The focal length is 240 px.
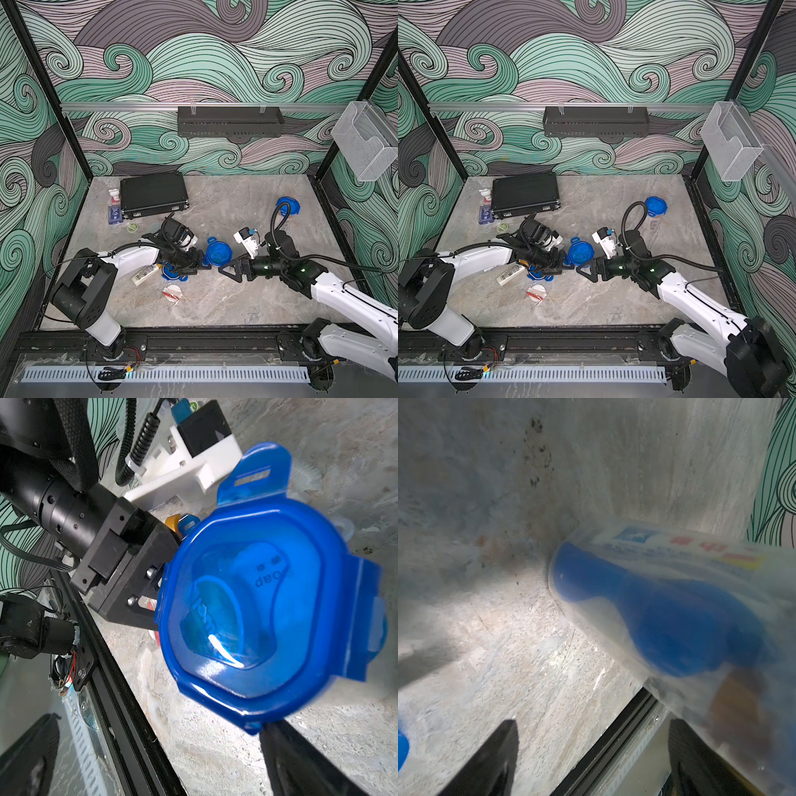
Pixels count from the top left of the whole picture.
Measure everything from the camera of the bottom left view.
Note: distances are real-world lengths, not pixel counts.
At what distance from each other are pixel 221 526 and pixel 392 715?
178 mm

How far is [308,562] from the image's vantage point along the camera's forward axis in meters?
0.10

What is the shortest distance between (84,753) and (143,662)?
169 millimetres

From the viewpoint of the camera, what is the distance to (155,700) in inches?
11.75

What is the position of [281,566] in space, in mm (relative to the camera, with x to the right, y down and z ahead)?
(31, -11, 100)

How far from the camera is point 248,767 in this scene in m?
0.23

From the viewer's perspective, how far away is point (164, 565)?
0.494ft

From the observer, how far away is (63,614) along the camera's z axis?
46.5 centimetres

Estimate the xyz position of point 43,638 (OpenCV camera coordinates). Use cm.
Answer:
(-27.2, 6.8, 37.1)

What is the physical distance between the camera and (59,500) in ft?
0.52

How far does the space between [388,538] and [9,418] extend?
0.934 feet

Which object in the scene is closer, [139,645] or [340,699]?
[340,699]

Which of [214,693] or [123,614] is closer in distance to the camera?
[214,693]

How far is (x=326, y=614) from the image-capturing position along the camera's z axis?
0.09m

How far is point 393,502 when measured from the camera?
22.6cm

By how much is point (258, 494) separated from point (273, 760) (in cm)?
10.3

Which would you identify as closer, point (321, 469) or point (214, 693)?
point (214, 693)

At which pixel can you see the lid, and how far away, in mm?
(266, 616), 100 mm
